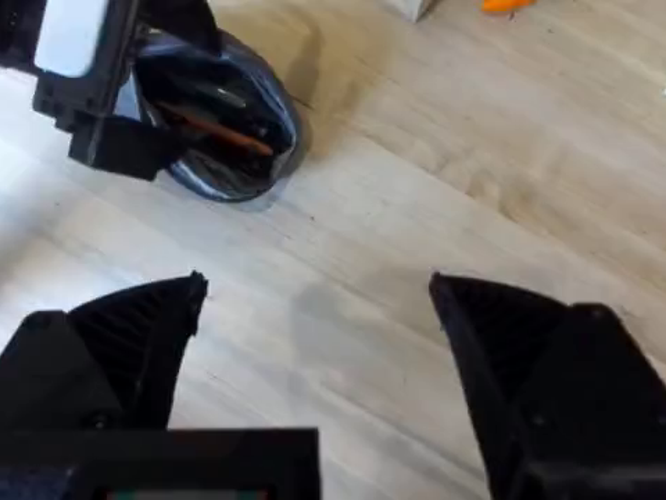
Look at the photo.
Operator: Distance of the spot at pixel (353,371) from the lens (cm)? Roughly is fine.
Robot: 49 centimetres.
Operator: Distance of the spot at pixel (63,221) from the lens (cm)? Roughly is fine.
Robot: 51 centimetres.
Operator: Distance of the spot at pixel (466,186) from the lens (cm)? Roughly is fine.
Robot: 49 centimetres.
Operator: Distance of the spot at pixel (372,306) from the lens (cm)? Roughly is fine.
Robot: 49 centimetres.
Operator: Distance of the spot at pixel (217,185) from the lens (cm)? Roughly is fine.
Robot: 45 centimetres.
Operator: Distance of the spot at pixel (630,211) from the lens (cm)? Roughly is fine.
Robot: 49 centimetres.
